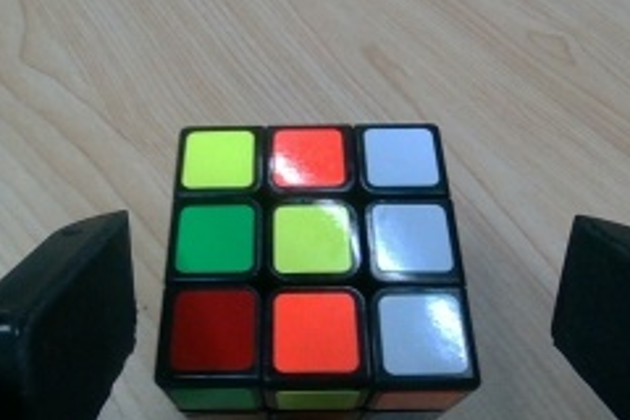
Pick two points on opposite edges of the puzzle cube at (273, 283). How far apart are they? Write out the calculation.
Actual span: about 4.9 cm
Endpoints: (167, 285), (464, 280)
Span in the image = sqrt((464 - 167)^2 + (285 - 280)^2) = 297 px
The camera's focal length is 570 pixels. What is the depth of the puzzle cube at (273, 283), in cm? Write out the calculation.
Depth = focal length * actual span / span in the image = 570 * 4.9 / 297 = 9.4 cm
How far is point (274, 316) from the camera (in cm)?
10.0
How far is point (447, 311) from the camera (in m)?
0.096
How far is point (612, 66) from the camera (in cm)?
20.7
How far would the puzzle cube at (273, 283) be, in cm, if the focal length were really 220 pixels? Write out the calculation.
Depth = focal length * actual span / span in the image = 220 * 4.9 / 297 = 3.6 cm
